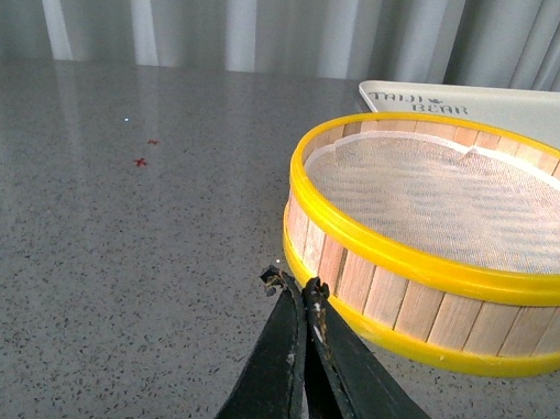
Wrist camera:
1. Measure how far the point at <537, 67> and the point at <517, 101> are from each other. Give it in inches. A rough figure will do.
3 in.
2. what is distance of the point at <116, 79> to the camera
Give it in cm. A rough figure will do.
64 cm.
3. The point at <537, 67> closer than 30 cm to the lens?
No.
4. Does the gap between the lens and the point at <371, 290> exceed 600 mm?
No.
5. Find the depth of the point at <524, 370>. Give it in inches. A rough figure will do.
9 in.
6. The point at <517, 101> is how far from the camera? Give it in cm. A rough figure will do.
70 cm.
